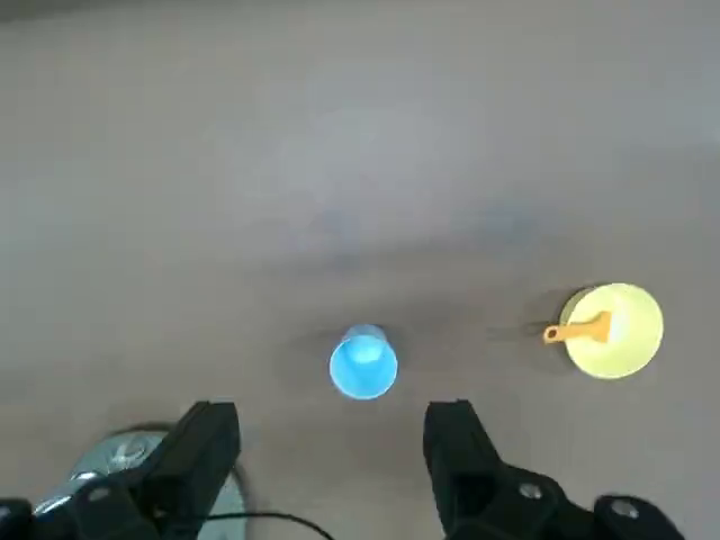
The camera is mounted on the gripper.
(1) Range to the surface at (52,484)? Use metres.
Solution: 0.614 m.
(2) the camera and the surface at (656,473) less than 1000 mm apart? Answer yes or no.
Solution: Yes.
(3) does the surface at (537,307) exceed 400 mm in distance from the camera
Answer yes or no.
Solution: Yes.
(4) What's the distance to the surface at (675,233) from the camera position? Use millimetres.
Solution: 548 mm.
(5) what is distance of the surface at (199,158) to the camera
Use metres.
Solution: 0.537 m.
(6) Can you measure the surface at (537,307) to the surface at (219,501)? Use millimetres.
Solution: 474 mm.
